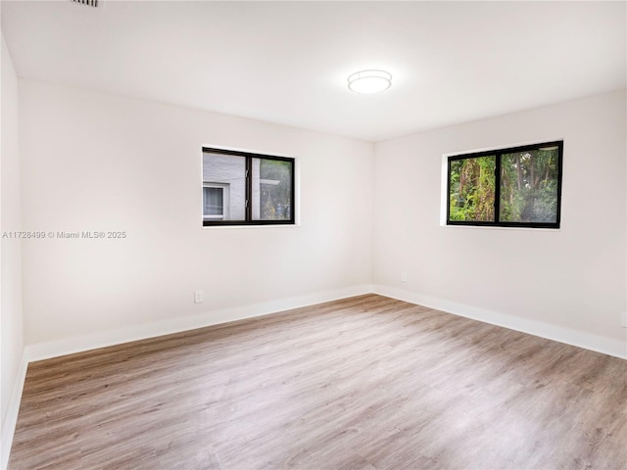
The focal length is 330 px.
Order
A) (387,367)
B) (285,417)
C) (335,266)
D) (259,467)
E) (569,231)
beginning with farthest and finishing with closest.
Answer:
1. (335,266)
2. (569,231)
3. (387,367)
4. (285,417)
5. (259,467)

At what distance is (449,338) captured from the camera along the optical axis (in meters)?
3.35

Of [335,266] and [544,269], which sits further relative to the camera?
[335,266]

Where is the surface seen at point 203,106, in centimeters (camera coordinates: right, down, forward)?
(-114, -133, 343)

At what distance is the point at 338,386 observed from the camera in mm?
2414

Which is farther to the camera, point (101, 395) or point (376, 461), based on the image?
point (101, 395)

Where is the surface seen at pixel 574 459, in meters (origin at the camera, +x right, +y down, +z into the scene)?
(1.35, 1.16, 1.72)

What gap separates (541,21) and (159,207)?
10.9 ft

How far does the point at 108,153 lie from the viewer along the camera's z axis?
120 inches

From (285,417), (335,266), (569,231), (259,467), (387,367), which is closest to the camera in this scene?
(259,467)

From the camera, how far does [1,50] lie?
79.2 inches

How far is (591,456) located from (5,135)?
12.7 ft

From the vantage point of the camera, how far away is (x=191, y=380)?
8.16ft

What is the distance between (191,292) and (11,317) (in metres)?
1.54

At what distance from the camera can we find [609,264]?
300 centimetres

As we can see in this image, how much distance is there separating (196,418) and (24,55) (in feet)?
8.96

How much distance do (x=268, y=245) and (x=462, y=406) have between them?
2680mm

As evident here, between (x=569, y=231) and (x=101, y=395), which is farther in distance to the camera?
(x=569, y=231)

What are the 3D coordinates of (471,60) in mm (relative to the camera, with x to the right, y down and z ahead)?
(1130, -1249, 2375)

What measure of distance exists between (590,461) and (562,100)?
303cm

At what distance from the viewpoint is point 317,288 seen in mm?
4637

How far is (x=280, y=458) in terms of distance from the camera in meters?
1.70

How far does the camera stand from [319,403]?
2.19 metres
